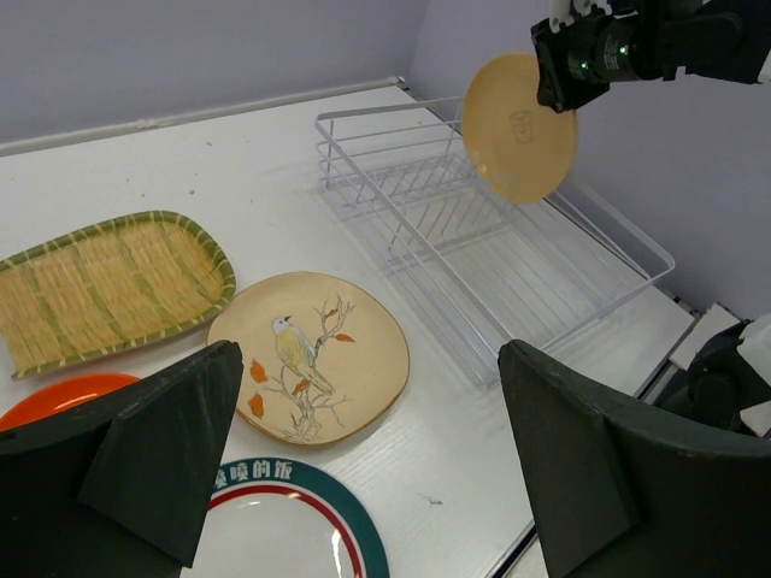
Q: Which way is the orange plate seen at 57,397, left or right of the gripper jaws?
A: left
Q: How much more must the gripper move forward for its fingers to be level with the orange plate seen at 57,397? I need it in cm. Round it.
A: 10 cm
